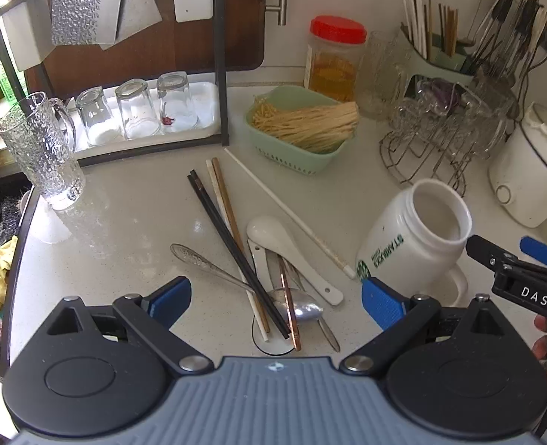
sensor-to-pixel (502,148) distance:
39.5 centimeters
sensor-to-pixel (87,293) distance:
27.3 centimeters
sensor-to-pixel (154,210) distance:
34.2 centimeters
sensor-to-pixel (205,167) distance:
38.6 centimeters
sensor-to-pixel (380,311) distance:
11.7 centimeters
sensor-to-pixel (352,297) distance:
30.2 centimeters
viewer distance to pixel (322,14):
39.1 centimeters
